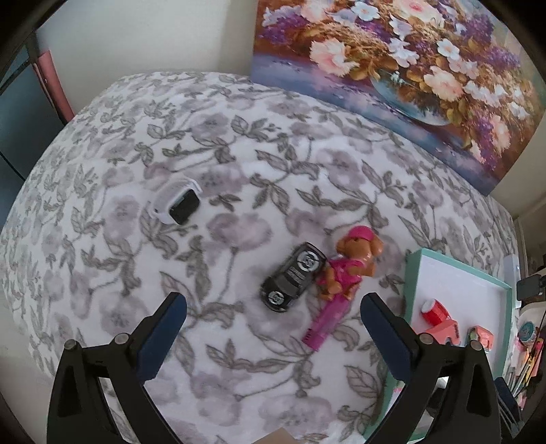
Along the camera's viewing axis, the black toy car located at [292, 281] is 7.0 inches out.
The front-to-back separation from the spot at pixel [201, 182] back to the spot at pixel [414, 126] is 1.7 inches.
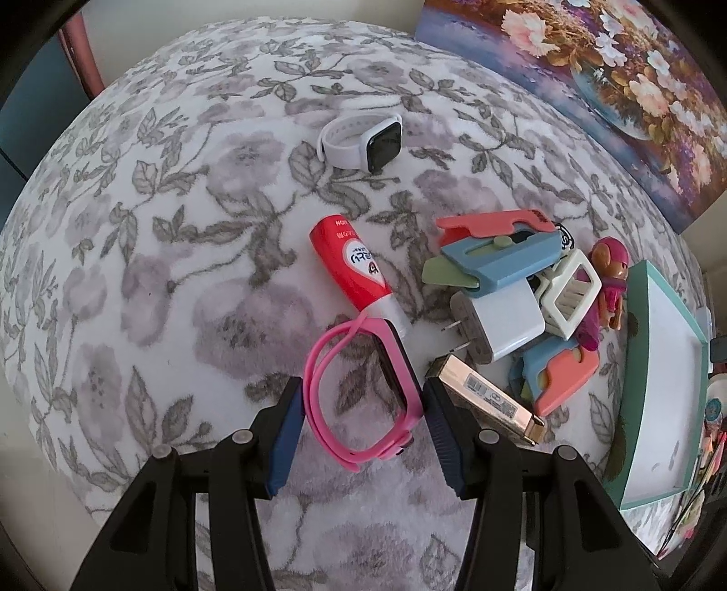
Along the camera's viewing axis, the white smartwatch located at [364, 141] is 5.9 inches out.
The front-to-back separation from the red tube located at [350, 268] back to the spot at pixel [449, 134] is 2.4 inches.
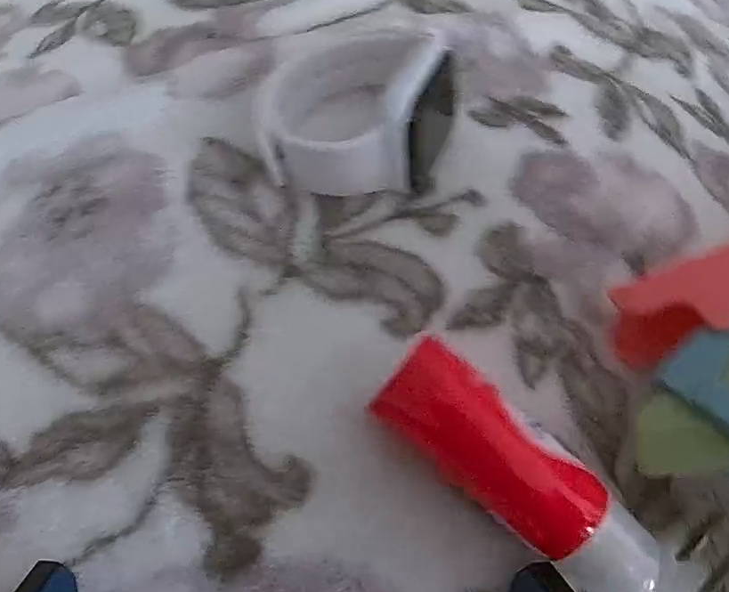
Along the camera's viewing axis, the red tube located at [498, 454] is 3.9 inches out.
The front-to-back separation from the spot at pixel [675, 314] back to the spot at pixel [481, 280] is 0.8 inches.
